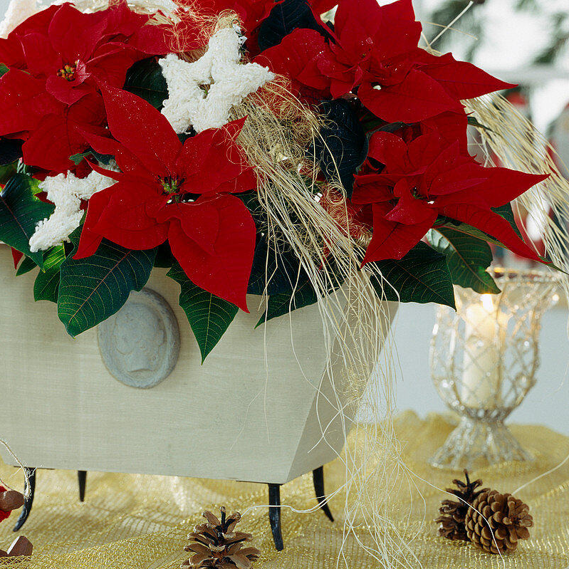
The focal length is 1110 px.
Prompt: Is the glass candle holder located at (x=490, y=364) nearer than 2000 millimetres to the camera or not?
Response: Yes

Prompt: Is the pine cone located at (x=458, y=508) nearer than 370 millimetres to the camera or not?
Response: No

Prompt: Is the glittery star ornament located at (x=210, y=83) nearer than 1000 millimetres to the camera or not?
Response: Yes

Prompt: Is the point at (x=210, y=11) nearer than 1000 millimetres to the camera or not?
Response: Yes

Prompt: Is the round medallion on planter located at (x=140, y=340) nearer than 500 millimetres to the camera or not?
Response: No

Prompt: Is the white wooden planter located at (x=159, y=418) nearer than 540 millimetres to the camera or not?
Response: No

